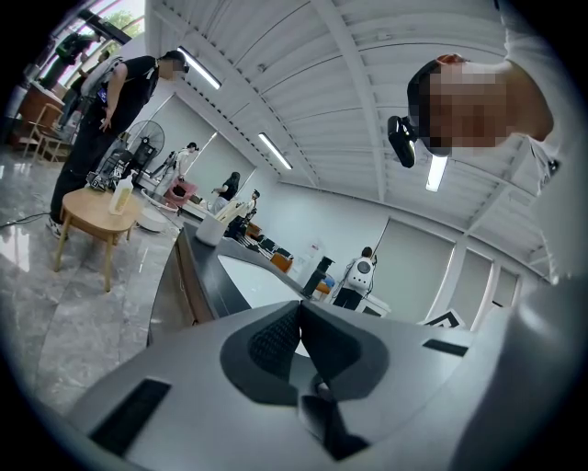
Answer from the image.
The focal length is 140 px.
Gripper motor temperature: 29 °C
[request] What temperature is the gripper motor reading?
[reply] The gripper motor is reading 29 °C.
[request] What's the camera depth reading for the counter at pixel x=208, y=277?
[reply] About 26 cm from the camera.
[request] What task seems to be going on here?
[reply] No clear task can be made out, as the gripper isn't visibly holding anything and people are just standing around the room.
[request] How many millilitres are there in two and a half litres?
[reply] There are 2,500 millilitres in two and a half litres.
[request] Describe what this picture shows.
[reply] A fisheye view past a gripper's dark jaws shows a bright room with a white ceiling, strip lights, a small round wooden table with a bottle on it, and several people standing around, one of them close to the camera with a blurred-out face.
[request] Between point x=374, y=189 and point x=226, y=142, which is at greater depth?
[reply] My answer is point x=226, y=142.
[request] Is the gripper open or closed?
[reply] The gripper looks closed, with the tips of its jaws together.
